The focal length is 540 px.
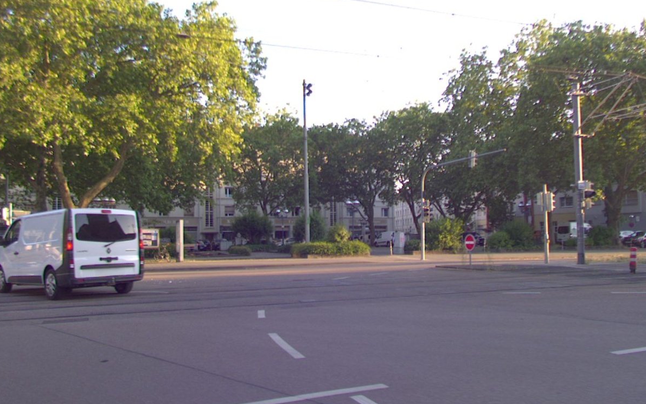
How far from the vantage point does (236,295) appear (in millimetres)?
12177

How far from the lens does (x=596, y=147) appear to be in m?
42.7

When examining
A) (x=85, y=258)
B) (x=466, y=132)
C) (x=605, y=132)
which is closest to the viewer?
(x=85, y=258)

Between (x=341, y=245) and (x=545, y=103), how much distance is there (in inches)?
981

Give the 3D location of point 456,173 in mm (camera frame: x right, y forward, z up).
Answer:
(15080, 61501, 3140)

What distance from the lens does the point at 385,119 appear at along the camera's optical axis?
2905 inches

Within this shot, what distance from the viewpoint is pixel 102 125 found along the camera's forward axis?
107ft

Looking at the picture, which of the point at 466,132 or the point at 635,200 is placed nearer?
the point at 466,132

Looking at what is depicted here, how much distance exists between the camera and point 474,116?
226ft

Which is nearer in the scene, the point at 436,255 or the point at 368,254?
the point at 368,254

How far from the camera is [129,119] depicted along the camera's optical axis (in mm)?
28265

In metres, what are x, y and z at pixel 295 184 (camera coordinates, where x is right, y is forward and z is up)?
(-3.20, 62.59, 1.95)

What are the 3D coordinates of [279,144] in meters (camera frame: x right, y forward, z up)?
(-5.27, 64.80, 6.68)

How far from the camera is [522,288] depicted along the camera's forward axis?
12.9 meters

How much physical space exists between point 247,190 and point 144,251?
63590 millimetres

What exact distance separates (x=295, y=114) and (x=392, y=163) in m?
15.8

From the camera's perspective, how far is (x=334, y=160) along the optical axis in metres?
66.8

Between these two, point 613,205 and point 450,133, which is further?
point 450,133

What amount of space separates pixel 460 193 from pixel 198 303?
2105 inches

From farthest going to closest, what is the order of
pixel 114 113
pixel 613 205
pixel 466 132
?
1. pixel 466 132
2. pixel 613 205
3. pixel 114 113

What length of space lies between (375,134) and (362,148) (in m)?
2.48

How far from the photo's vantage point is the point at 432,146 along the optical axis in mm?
65838

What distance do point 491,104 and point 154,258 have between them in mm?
55581
